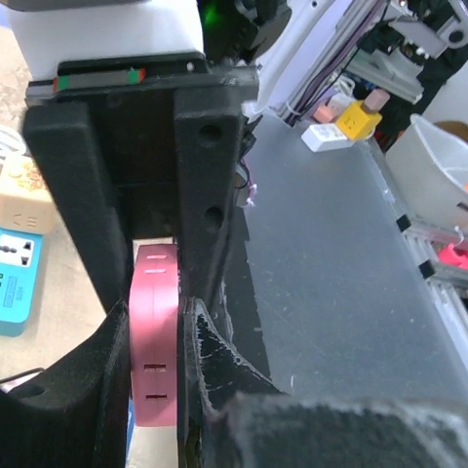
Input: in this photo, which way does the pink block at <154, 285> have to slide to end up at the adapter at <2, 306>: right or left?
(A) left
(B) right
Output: (A)
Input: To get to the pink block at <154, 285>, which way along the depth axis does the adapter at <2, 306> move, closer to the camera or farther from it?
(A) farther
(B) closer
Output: (B)
